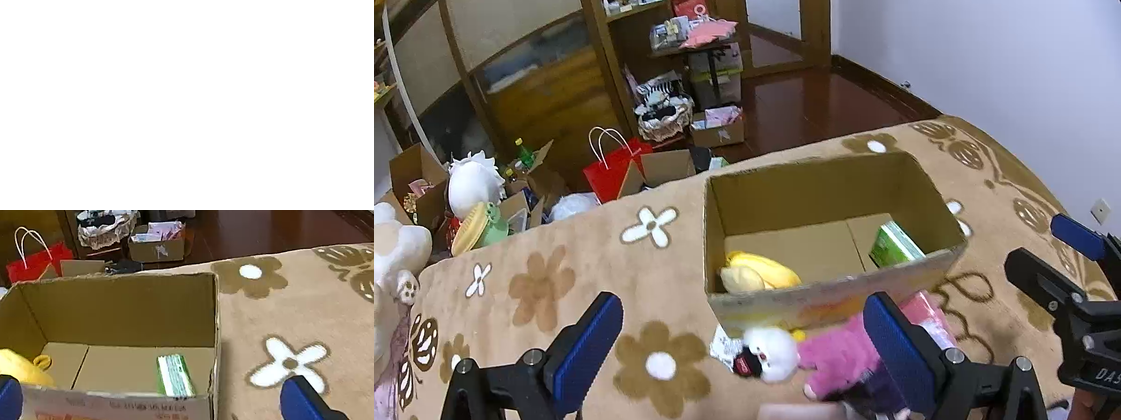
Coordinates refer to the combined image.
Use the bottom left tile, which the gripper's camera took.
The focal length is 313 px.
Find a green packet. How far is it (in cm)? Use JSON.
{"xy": [176, 375], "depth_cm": 27.4}
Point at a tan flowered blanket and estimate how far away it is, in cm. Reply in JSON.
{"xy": [330, 308], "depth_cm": 36.9}
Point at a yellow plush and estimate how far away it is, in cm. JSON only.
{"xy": [17, 365], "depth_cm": 27.5}
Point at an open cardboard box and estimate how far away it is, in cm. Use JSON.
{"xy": [103, 413], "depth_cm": 23.3}
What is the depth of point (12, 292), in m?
0.35
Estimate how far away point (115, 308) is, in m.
0.35
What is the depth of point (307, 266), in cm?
45.4
